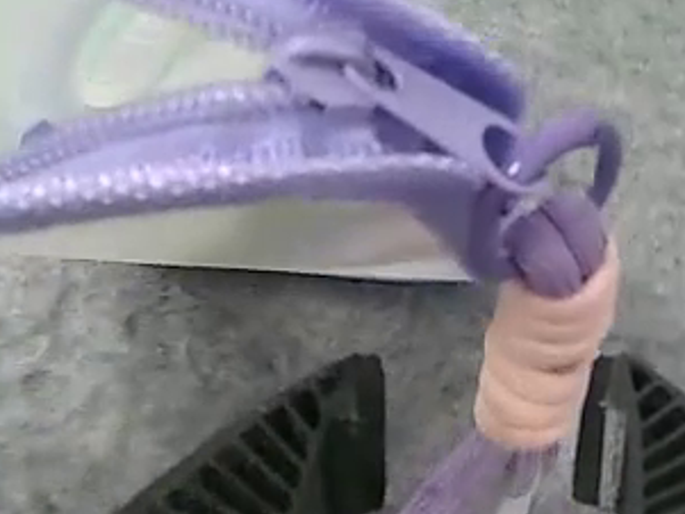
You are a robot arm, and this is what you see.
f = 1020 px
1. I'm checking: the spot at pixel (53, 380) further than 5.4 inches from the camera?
yep
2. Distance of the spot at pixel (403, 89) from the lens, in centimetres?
9.9 centimetres
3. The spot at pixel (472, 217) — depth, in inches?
4.3 inches
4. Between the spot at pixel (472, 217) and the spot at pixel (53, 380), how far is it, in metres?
0.203 metres
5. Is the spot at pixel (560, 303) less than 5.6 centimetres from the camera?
nope
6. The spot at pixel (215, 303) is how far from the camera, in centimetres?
30.0 centimetres
